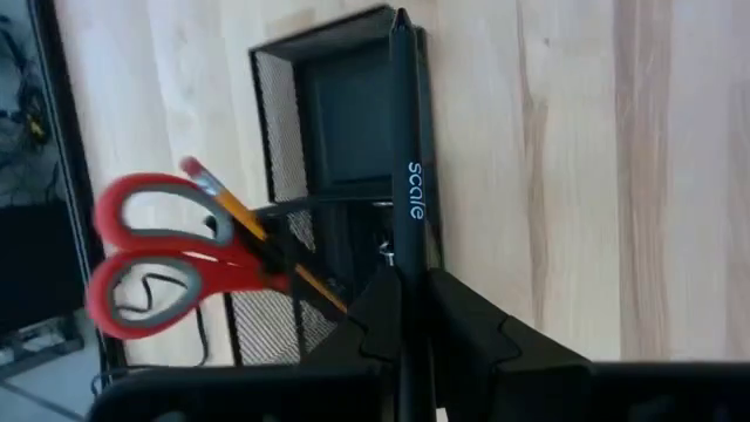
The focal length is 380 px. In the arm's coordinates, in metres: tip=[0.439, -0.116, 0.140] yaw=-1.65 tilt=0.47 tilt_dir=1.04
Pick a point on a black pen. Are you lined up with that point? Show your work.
Black pen: pixel (409, 164)
Where the gripper would land: (491, 215)
Offset right in the picture ≈ -0.001 m
Offset up in the picture ≈ 0.034 m
Picture right, in the arm's axes = (cos(yaw), sin(yaw)) = (cos(-1.65), sin(-1.65)) = (-0.079, -0.997)
Picture up, in the arm's axes = (-sin(yaw), cos(yaw)) = (0.997, -0.079)
Move = offset right * picture right + offset up * picture up = -0.001 * (-0.079, -0.997) + 0.034 * (0.997, -0.079) = (0.034, -0.002) m
Goal = tip + move = (0.439, -0.116) + (0.034, -0.002) = (0.473, -0.118) m
Distance to move = sqrt(0.034^2 + (-0.002)^2) = 0.034 m
Lined up (within 0.02 m)? 0.034 >= 0.02, so no
